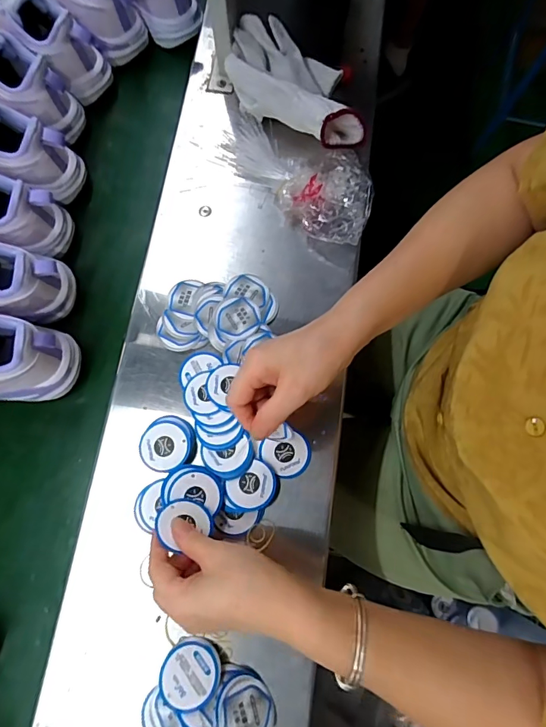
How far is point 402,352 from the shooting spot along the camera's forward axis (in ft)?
1.905

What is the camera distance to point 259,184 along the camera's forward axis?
1.678 ft

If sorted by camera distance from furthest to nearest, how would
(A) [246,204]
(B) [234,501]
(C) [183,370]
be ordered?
1. (A) [246,204]
2. (C) [183,370]
3. (B) [234,501]

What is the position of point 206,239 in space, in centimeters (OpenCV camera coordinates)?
(-7.6, -14.0, 49.0)

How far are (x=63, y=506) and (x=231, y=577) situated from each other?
23.6 centimetres

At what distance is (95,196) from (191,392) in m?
0.303

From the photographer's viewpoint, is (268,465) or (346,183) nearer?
(268,465)

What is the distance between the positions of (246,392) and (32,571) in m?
0.303

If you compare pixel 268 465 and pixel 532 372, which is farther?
pixel 268 465

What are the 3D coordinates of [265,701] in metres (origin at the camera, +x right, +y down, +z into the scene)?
(-0.006, 0.291, 0.373)

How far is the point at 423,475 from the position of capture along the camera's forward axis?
1.527 ft

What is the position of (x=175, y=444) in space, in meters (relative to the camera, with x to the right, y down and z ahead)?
(-0.095, 0.079, 0.423)

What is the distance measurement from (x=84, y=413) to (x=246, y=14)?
501 millimetres

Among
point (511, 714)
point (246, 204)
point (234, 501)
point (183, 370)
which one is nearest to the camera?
point (511, 714)

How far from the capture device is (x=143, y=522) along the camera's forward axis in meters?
0.409

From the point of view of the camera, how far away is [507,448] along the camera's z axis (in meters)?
0.307

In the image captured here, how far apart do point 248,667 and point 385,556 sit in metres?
0.230

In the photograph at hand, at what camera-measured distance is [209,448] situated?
1.382ft

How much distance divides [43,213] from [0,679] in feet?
1.546

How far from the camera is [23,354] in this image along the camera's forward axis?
39.7 cm

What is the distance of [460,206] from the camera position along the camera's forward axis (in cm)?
35.6

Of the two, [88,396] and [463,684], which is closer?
[463,684]

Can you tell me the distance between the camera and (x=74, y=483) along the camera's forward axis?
17.91 inches
